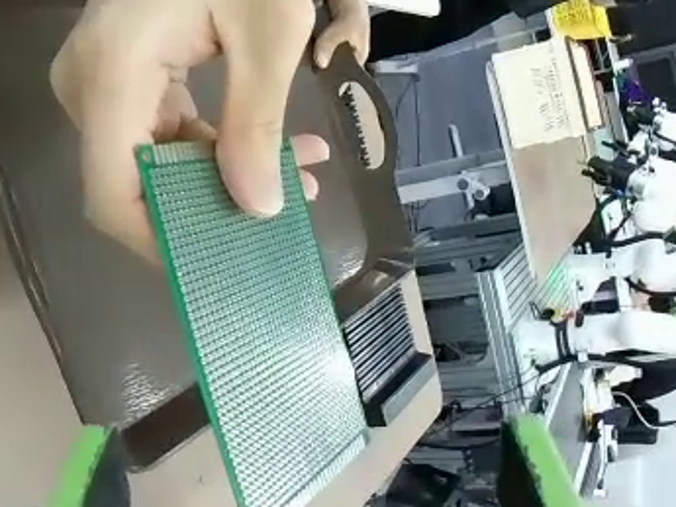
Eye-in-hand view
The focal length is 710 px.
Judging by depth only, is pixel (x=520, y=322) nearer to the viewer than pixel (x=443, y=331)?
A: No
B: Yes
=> B
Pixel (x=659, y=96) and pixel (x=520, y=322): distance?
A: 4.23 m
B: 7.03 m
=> A
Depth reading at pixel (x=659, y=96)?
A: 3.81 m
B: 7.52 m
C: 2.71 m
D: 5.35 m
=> D
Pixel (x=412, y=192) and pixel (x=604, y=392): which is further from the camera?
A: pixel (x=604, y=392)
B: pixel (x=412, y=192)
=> A
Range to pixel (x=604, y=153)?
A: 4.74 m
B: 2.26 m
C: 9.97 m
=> B
